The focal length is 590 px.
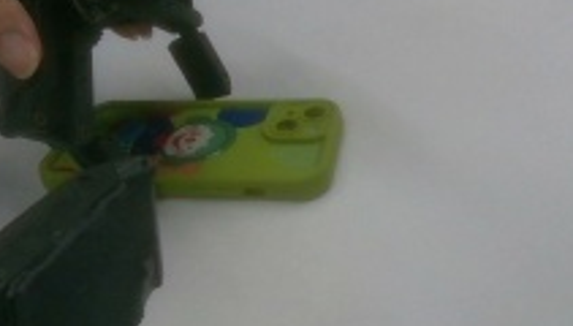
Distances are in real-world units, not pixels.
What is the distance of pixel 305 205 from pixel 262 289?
0.05 meters

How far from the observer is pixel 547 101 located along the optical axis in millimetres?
323

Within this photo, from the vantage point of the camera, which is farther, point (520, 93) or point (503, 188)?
point (520, 93)

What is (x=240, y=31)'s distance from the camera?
0.45 meters

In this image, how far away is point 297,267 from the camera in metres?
0.25

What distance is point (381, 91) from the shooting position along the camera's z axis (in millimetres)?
356

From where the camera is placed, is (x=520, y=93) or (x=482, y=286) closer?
(x=482, y=286)

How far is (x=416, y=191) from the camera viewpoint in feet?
0.91

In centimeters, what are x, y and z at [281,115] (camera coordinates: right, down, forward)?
(-0.2, -2.5, 31.6)

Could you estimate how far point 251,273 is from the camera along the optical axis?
0.825 ft

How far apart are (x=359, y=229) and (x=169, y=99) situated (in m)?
0.17

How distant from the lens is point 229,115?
12.78 inches

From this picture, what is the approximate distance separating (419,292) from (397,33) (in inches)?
9.38

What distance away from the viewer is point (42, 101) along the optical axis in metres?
0.26

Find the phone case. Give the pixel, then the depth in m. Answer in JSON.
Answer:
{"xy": [232, 148], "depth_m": 0.305}

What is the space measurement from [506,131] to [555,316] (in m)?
0.12

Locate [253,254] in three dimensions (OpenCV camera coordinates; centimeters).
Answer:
(-1.3, 3.9, 26.1)
